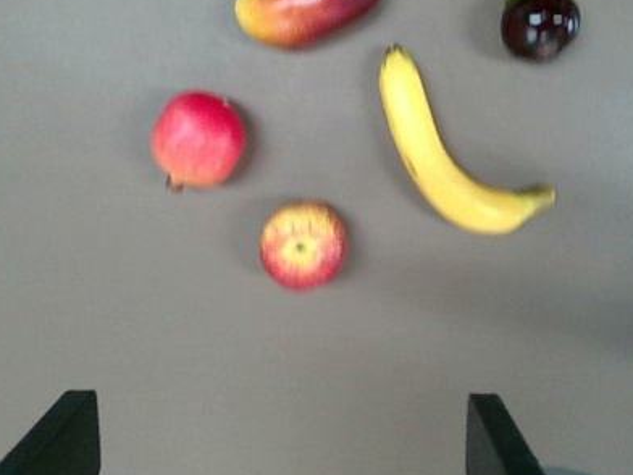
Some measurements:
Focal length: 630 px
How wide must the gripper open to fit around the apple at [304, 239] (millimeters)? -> About 70 millimeters across.
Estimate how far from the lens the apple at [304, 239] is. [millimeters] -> Close to 508 millimeters.
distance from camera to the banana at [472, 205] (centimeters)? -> I'd say 52.5 centimeters.
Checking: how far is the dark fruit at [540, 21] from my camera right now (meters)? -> 0.487 meters.
